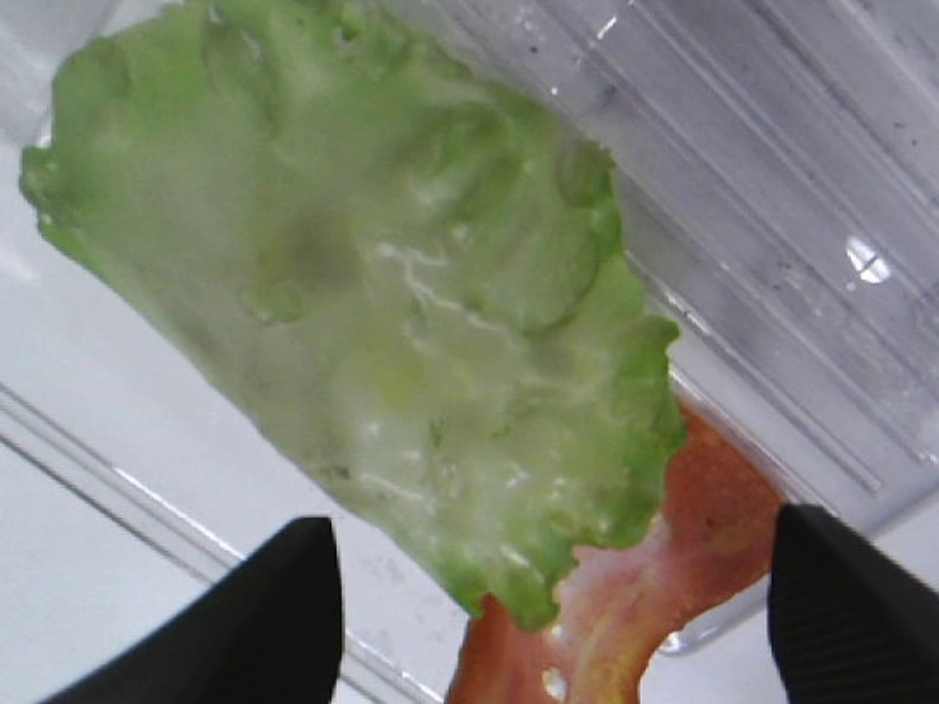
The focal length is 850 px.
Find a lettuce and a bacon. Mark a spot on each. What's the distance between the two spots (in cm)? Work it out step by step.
Lettuce: at (365, 301), depth ≈ 12.7 cm
Bacon: at (587, 663), depth ≈ 17.7 cm
Gap in the image plane ≈ 8.0 cm
Depth gap = 17.7 − 12.7 = 5.0 cm
Total distance = √(gap in the image plane² + depth gap²) = √(8.0² + 5.0²) = 9.4 cm
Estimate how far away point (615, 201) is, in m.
0.142
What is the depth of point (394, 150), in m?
0.123
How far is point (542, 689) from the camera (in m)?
0.165
